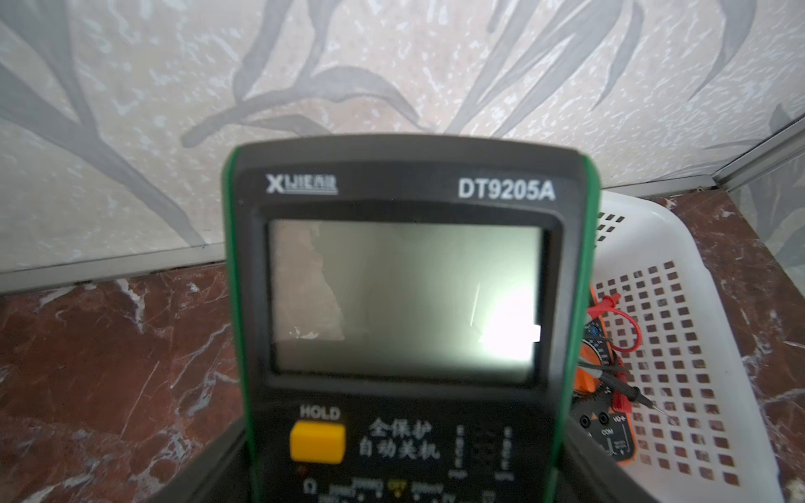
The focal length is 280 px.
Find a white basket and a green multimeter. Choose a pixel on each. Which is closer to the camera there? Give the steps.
White basket: at (705, 458), depth ≈ 21.6 cm
Green multimeter: at (409, 248), depth ≈ 6.5 cm
Compare the depths: 6.5 < 21.6
Closer to the camera: green multimeter
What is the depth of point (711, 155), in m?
0.43
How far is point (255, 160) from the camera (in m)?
0.06
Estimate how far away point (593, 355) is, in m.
0.27
